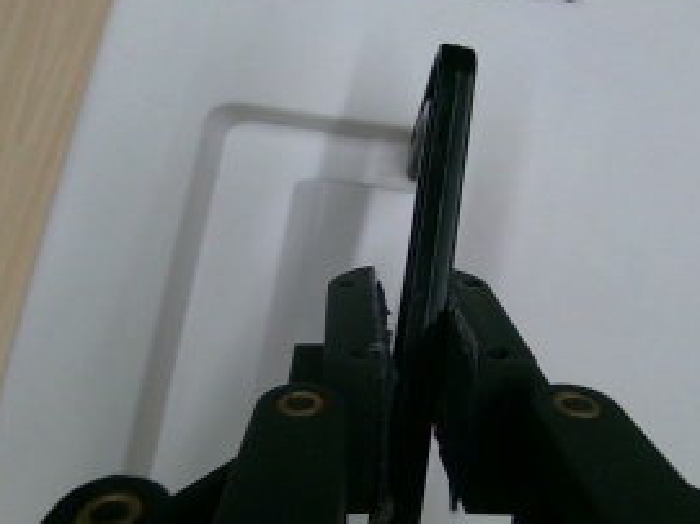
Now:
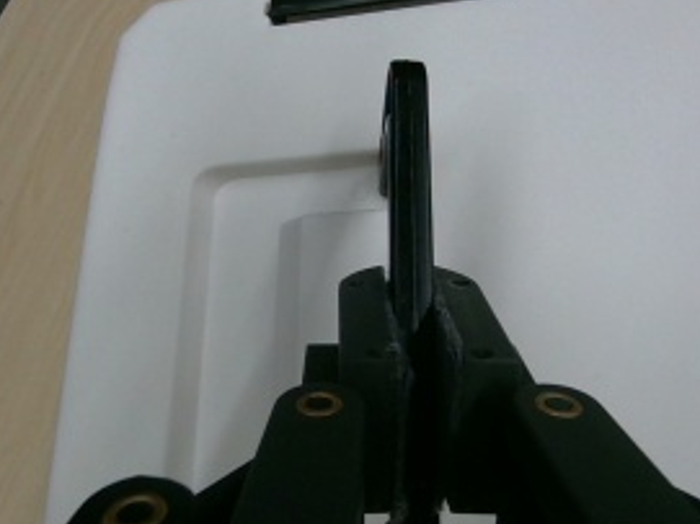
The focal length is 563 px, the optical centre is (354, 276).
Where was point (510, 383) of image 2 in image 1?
on the gripper
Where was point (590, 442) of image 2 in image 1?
on the gripper
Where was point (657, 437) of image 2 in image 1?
out of view
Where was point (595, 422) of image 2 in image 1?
on the gripper
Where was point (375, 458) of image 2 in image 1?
on the gripper
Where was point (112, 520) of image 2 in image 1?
on the gripper
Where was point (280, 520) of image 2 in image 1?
on the gripper
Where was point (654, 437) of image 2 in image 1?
out of view
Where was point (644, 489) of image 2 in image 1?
on the gripper
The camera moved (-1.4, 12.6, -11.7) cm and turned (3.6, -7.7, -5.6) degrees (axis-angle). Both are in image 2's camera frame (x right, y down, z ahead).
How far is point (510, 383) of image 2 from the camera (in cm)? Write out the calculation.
Match in image 1: it moves with the camera, so can't triangulate
Estimated depth ~ 7.4 cm
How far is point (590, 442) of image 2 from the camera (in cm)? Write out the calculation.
Match in image 1: it moves with the camera, so can't triangulate
Estimated depth ~ 6.4 cm
